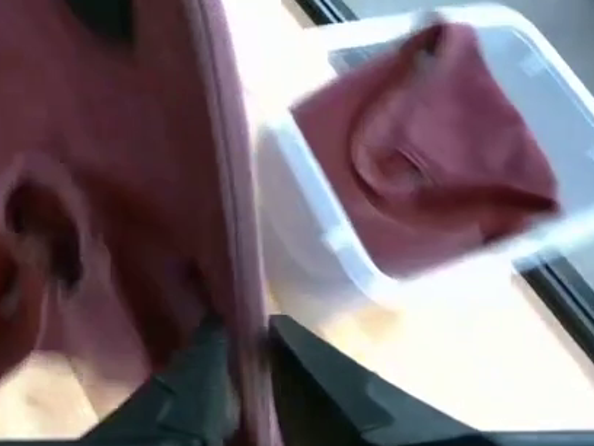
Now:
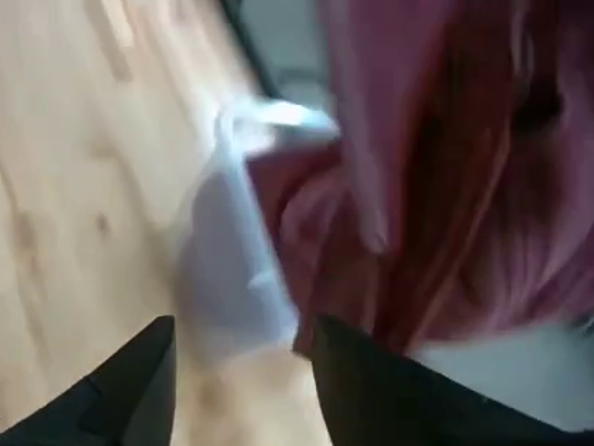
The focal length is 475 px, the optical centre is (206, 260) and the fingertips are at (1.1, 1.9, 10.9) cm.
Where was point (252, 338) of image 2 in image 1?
[342, 301]
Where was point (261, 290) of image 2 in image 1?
[341, 253]
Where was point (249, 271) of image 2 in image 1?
[325, 233]
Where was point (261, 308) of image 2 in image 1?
[345, 270]
